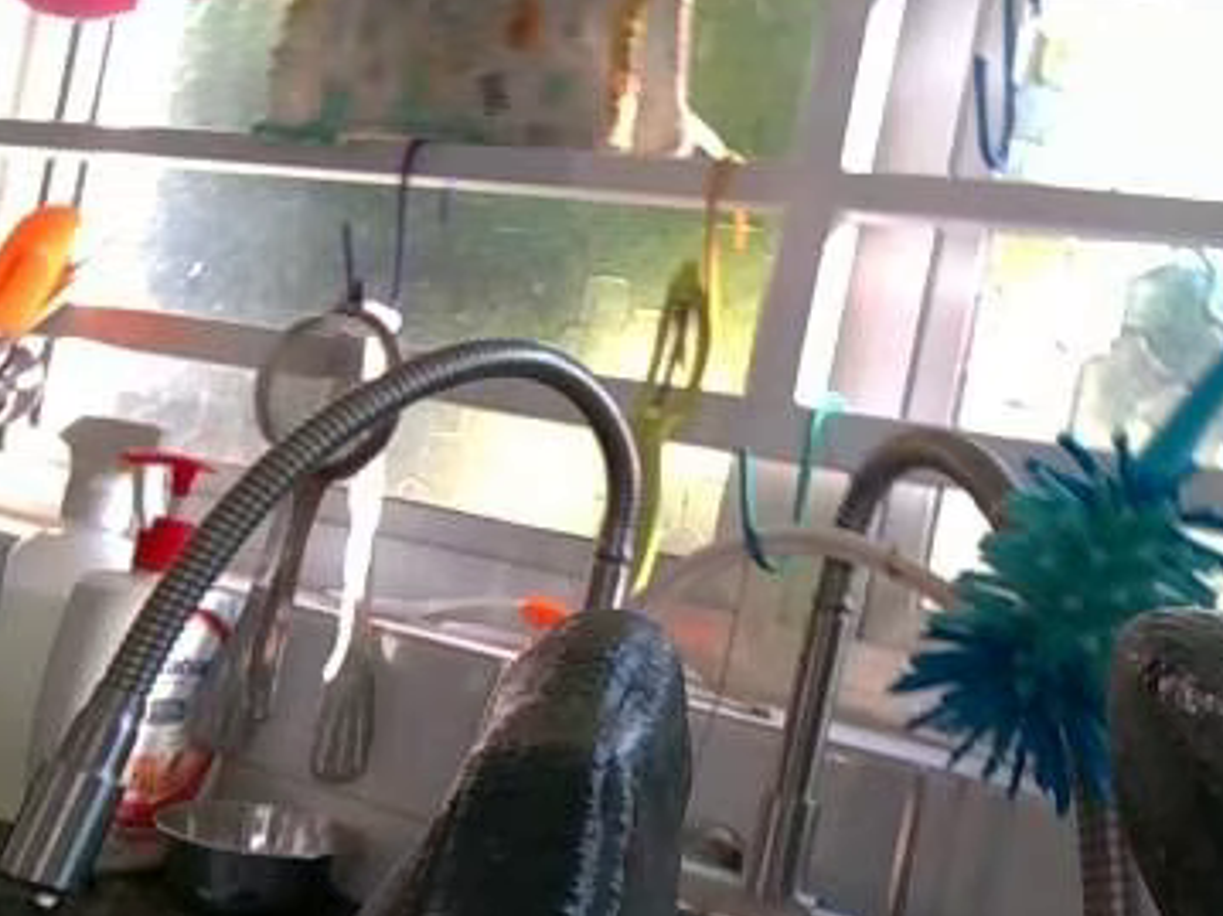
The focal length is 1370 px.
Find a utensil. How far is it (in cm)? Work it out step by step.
Pixel: (236, 856)
Edges: (168, 858), (332, 858)
Size in the image = 332 − 168 = 164 px
True size ≈ 7.2 cm
Distance = focal length × true size ÷ size in the image = 1370 × 7.2 ÷ 164 = 60.1 cm
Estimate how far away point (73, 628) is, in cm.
61.2
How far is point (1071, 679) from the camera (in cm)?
31.9
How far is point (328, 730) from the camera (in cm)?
63.2
